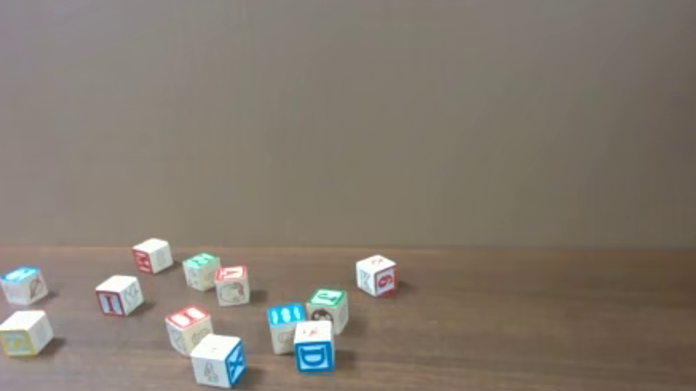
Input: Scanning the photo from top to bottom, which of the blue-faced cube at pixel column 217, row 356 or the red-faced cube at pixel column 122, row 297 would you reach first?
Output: the red-faced cube
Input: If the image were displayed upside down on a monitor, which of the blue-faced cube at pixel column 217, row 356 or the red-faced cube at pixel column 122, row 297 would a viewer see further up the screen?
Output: the blue-faced cube
